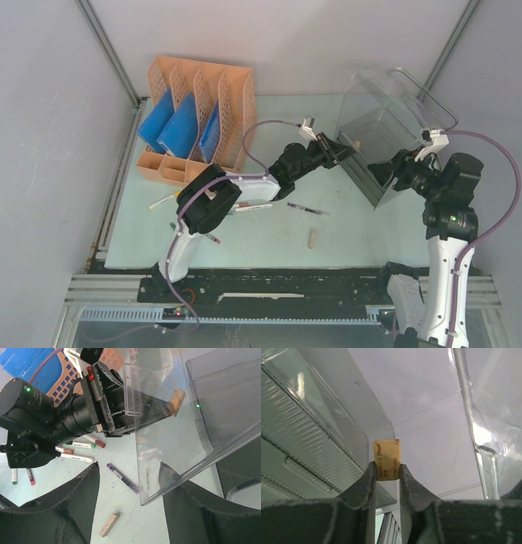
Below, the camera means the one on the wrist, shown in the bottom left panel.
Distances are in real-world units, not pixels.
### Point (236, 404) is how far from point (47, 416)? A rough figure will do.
The distance is about 0.31 m.

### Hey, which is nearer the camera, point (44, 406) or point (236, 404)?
Point (44, 406) is the nearer one.

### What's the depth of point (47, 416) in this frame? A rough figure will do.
Maybe 0.28 m.

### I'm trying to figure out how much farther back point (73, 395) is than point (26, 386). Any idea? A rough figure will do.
It's 0.04 m farther away.

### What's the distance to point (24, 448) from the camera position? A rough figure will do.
It's 0.30 m away.

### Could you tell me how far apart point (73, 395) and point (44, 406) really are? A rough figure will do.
approx 0.04 m

